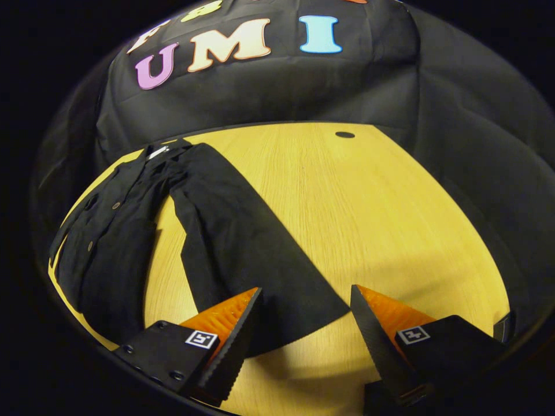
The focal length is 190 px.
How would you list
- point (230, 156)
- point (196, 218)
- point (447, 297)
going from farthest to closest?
point (230, 156), point (196, 218), point (447, 297)

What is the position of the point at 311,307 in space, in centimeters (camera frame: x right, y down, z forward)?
(2.8, 9.7, 14.1)

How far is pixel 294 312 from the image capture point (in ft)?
0.46

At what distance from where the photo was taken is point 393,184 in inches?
10.57

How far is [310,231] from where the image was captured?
21.1 cm

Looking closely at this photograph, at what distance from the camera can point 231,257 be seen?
0.20 m

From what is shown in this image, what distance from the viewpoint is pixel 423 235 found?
18.3 cm

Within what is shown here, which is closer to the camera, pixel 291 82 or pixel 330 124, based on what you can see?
pixel 330 124

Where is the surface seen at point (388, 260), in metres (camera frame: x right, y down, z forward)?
(0.115, 0.060, 0.166)

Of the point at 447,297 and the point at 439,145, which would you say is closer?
the point at 447,297

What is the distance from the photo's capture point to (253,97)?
0.68 meters

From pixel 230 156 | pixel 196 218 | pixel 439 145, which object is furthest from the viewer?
pixel 439 145

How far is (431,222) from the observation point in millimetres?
195

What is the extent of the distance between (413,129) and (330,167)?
0.77 meters

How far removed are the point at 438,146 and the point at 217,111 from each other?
97.1cm

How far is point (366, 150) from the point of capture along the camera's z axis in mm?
376

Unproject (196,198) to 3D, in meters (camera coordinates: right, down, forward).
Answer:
(-0.127, -0.020, 0.281)

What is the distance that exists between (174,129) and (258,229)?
887 millimetres

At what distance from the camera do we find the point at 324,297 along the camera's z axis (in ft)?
0.48

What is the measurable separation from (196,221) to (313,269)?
0.16 m

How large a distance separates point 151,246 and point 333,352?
0.842ft

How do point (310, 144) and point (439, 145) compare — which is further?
point (439, 145)

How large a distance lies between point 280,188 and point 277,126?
15.26 inches
